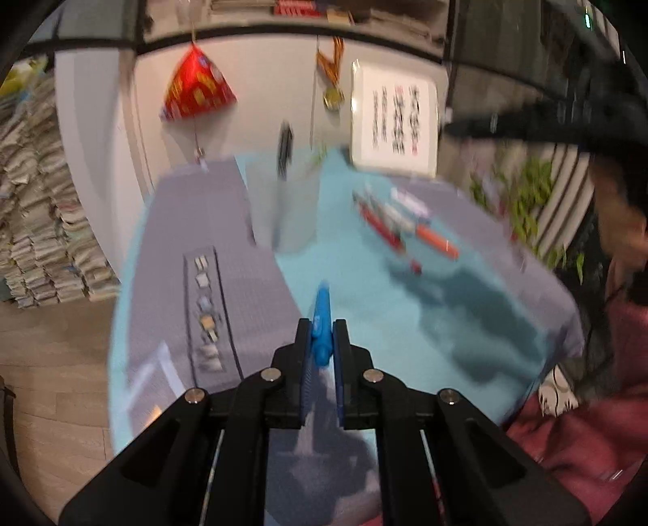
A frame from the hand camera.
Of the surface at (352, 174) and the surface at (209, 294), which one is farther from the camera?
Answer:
The surface at (352, 174).
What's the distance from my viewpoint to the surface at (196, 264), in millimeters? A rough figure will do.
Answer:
242 millimeters.
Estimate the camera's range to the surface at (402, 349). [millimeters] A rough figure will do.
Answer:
192 millimeters.
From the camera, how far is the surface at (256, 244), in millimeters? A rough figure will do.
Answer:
274 millimeters.
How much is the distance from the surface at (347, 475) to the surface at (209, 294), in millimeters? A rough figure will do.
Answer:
190 millimeters.
